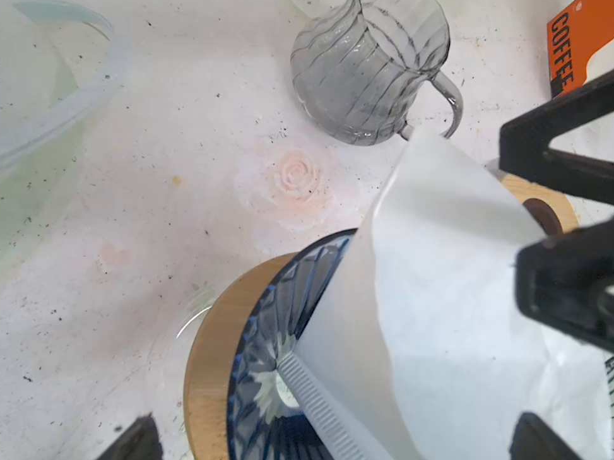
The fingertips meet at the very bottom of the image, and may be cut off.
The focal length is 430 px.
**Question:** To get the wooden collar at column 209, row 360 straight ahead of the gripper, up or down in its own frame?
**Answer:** It's down.

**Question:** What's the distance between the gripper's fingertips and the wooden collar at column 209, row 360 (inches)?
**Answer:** 3.0 inches, roughly.

